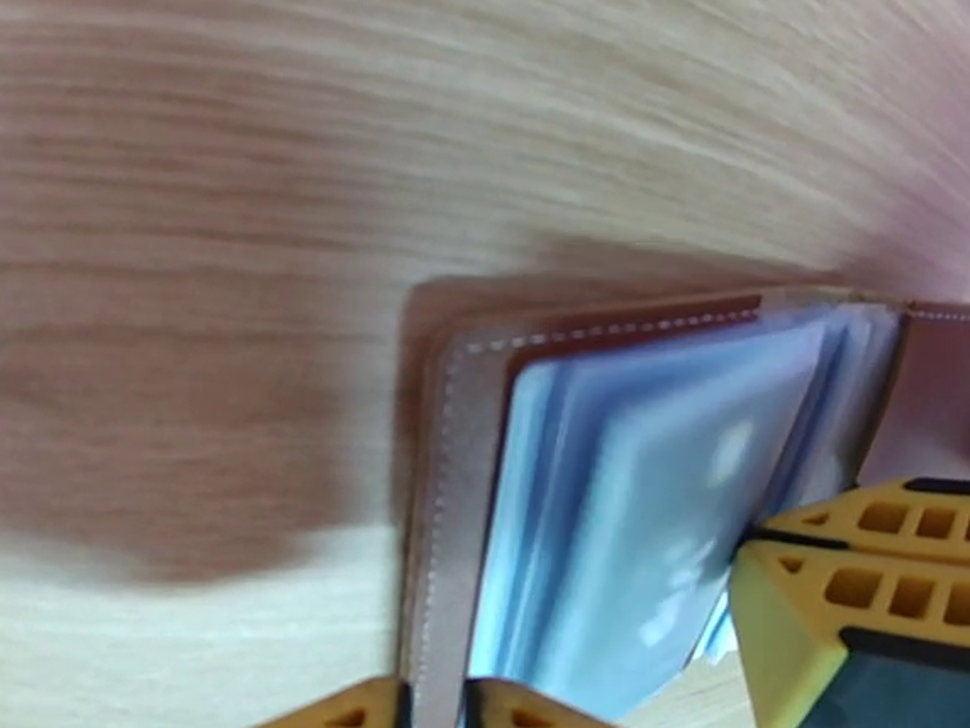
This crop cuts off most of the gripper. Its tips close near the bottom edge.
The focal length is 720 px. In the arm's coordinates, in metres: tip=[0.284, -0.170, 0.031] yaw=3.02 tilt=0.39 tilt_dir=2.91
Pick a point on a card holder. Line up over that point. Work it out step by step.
Card holder: pixel (962, 357)
Where the gripper would land: (382, 584)
Gap right in the image ≈ 0.138 m
Gap up in the image ≈ 0.022 m
Image right, in the arm's axes = (cos(yaw), sin(yaw)) = (cos(3.02), sin(3.02)) = (-0.993, 0.121)
Image up, in the arm's axes = (-sin(yaw), cos(yaw)) = (-0.121, -0.993)
Move = gap right × image right + gap up × image up = 0.138 × (-0.993, 0.121) + 0.022 × (-0.121, -0.993) = (-0.140, -0.005) m
Goal = tip + move = (0.284, -0.170) + (-0.140, -0.005) = (0.144, -0.175) m
Length of the move = √((-0.140)² + (-0.005)²) = 0.140 m
Lined up to begin with (within 0.02 m)? 0.140 ≥ 0.02, so no
